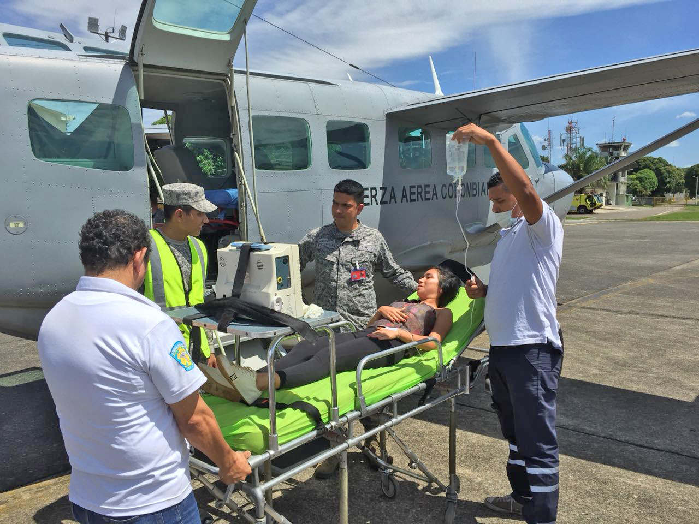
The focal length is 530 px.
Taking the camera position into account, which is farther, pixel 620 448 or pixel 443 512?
pixel 620 448

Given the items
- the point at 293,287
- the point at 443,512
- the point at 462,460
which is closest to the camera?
the point at 293,287

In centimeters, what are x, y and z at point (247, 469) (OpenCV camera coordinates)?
(-43, 87, 224)

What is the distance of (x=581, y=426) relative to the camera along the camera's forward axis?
4898 millimetres

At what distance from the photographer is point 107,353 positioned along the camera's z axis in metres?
1.77

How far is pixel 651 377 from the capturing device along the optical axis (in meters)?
6.08

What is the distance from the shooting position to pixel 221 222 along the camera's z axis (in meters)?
5.85

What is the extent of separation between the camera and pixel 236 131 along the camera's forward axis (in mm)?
5406

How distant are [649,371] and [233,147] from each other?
5425 millimetres

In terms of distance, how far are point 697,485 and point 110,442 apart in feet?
13.5

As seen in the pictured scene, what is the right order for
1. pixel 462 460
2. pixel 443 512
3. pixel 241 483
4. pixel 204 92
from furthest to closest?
pixel 204 92, pixel 462 460, pixel 443 512, pixel 241 483

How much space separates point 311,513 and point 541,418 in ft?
5.54

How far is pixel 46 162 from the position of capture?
14.5 ft

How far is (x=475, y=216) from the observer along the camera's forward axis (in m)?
8.28

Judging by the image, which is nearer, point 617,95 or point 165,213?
point 165,213

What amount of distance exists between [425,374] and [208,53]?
3479 millimetres

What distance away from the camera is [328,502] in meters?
3.79

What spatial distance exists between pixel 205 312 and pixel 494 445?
292cm

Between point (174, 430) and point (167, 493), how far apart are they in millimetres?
217

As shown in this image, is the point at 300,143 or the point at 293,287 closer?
the point at 293,287

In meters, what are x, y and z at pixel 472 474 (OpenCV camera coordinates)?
(0.96, 1.65, 4.12)

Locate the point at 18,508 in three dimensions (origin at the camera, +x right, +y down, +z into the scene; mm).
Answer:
(-2366, 1765, 3785)

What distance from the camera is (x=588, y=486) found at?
3914mm
